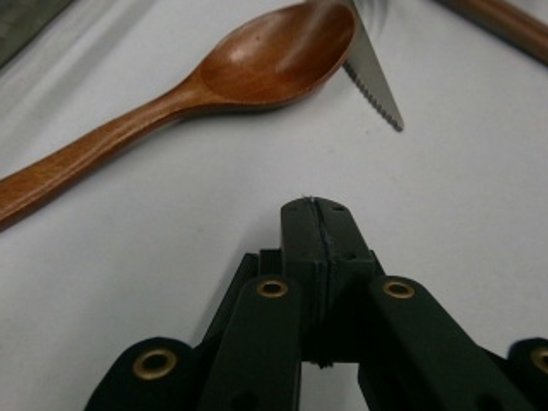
Query: Not the pixel distance, the real one: how far is the wooden spoon @ (244,72) from the surface at (23,345)? Use cm.
Result: around 10.7 cm
Query: Not the pixel distance, the real one: how far is the surface at (74,158) from the counter @ (500,213)? Use cm.
Result: around 14.3 cm
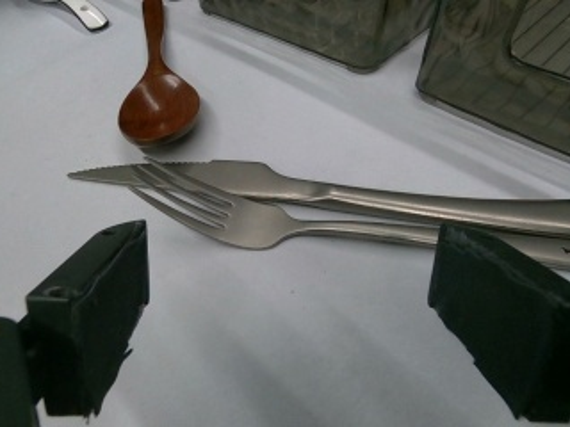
Query: Not the pixel distance, the real one: how far is the fork @ (248,217) from the surface at (266,228)? Use cm.
Result: around 0.9 cm
Query: Not the pixel distance, the real one: how far is the surface at (366,349) from the surface at (97,383)? Use cm.
Result: around 8.4 cm
